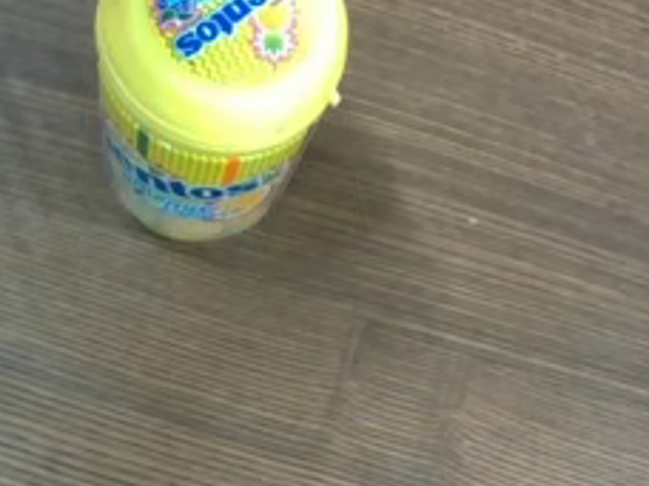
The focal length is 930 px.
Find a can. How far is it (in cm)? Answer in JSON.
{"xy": [220, 1], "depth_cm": 19.9}
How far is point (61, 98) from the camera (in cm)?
28.9
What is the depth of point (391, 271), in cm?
29.6
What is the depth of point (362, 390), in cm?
28.9
